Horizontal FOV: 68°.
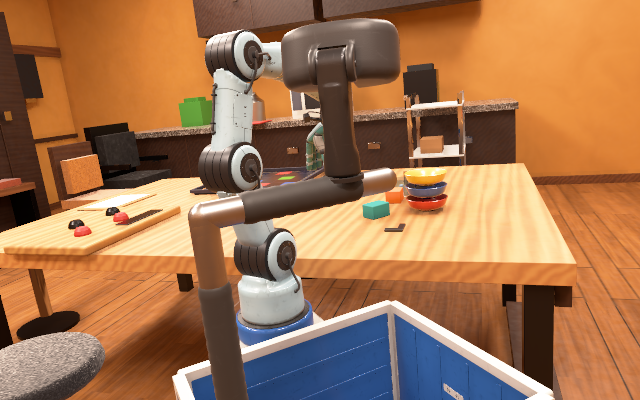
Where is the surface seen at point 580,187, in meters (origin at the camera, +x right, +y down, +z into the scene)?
(2.671, -0.128, 4.831)

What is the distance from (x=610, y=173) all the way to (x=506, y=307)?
3.31 metres

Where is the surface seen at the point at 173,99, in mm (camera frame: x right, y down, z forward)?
(-1946, -1335, 6258)

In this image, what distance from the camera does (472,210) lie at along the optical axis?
1.66m

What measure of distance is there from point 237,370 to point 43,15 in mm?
7462

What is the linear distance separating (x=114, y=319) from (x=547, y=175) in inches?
174.10

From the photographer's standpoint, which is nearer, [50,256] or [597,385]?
[50,256]

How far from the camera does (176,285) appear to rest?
330.2 centimetres

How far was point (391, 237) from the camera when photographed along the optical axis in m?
1.45

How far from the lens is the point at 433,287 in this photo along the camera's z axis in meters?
2.85

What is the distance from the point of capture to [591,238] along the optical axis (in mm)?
3389

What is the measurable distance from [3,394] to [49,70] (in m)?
6.52

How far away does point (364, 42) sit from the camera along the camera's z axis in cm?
54.1

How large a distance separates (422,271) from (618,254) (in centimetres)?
246.8

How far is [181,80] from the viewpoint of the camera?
6.15 m

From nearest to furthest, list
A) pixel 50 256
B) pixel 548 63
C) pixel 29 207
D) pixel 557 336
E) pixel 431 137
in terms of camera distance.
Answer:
pixel 50 256, pixel 557 336, pixel 431 137, pixel 548 63, pixel 29 207

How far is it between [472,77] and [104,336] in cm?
428.0

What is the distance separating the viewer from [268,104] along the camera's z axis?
586.2 centimetres

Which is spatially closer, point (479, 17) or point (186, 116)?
point (479, 17)

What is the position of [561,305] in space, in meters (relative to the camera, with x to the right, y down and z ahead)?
(0.619, 0.270, 1.208)

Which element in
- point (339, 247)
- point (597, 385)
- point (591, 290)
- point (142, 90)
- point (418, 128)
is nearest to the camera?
point (339, 247)

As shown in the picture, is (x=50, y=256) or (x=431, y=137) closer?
(x=50, y=256)

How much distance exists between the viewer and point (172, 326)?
2.69m
